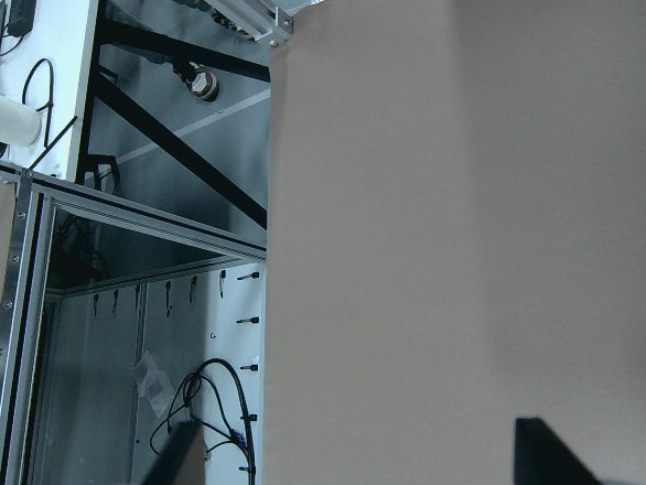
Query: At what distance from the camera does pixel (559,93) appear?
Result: 36.3 cm
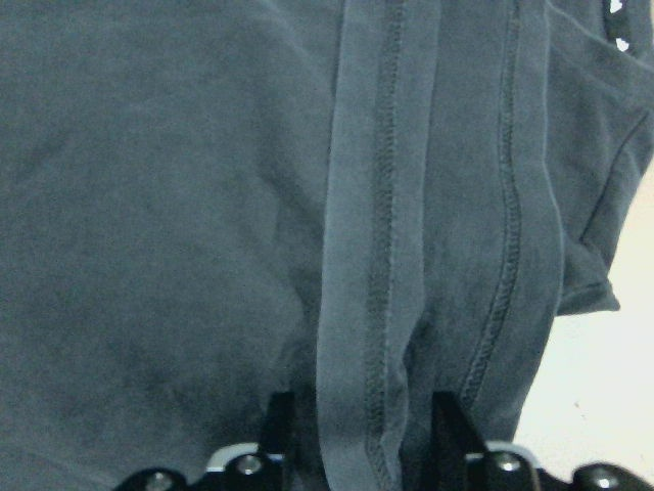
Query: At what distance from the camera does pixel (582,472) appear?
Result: 9.6 cm
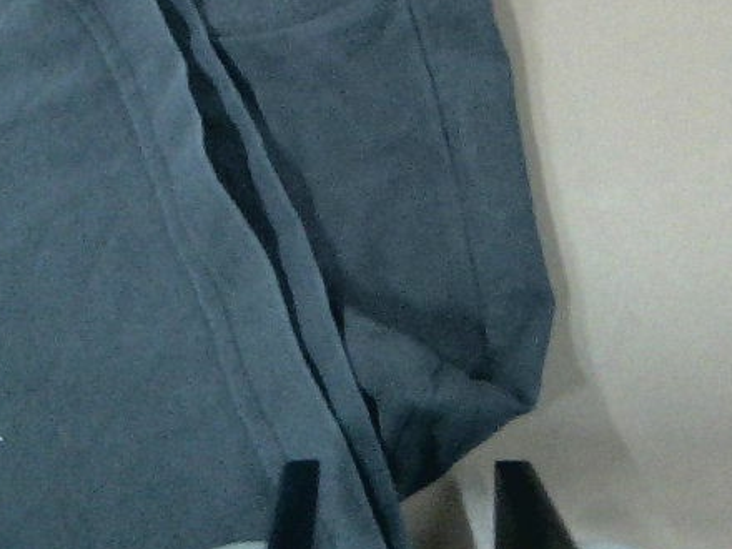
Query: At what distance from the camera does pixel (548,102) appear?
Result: 18.6 cm
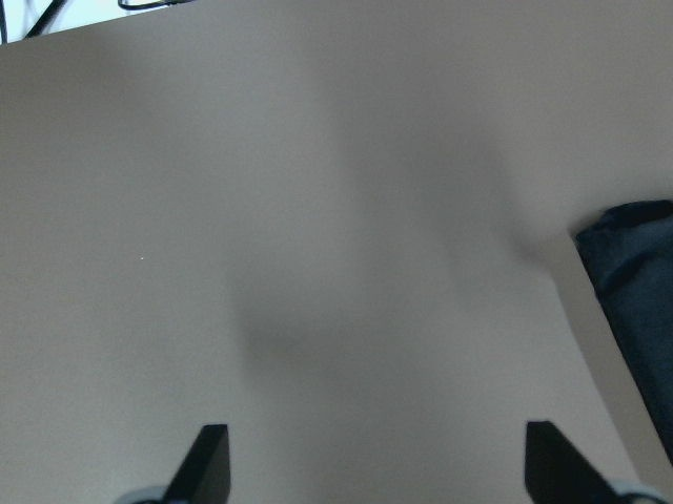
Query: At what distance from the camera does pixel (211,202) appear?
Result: 27.2 cm
